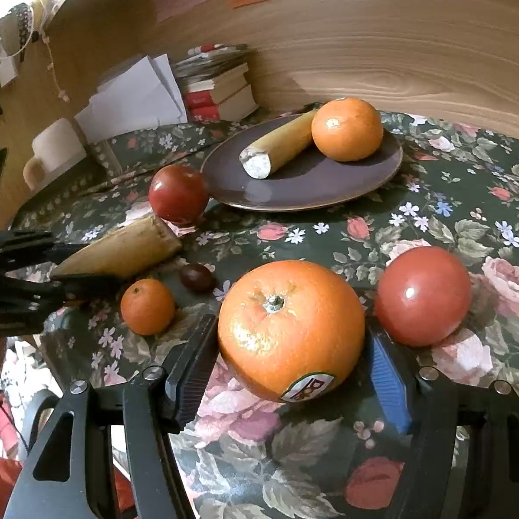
**Question:** width of the orange at pixel (290, 319)? (in cm)
**Answer:** 6 centimeters

**Question:** The dark plate at pixel (311, 182) and the sticker at pixel (311, 385): which of them is farther from the lens?
**Answer:** the dark plate

**Question:** What's the z-distance of the dark red tomato at pixel (425, 289) from the camera? (in cm)
**Answer:** 10 centimeters

**Question:** So how far away from us is the orange at pixel (290, 319) in this picture? (in cm)
**Answer:** 9 centimeters

**Question:** How far off is the dark red tomato at pixel (425, 289) from the sticker at pixel (311, 385)? (in cm)
**Answer:** 6 centimeters

